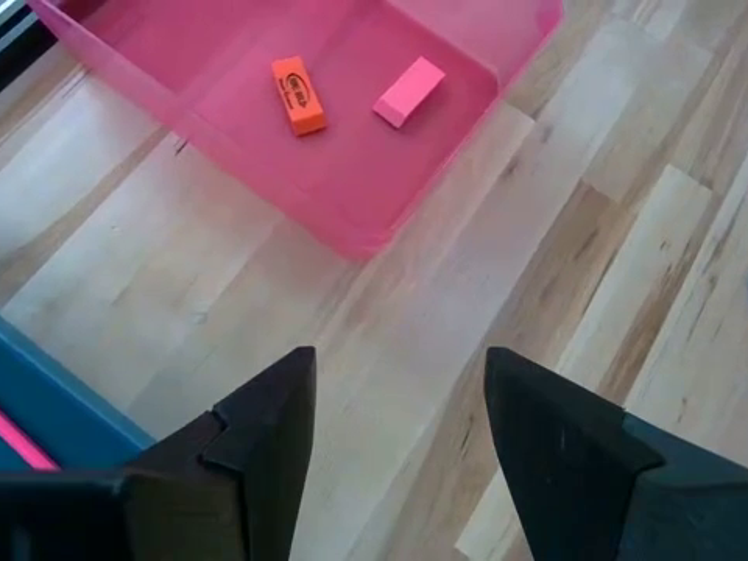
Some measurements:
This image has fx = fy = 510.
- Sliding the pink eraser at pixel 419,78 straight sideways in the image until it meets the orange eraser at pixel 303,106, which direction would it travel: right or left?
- left
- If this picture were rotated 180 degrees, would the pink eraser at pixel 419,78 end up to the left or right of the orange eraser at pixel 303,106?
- left
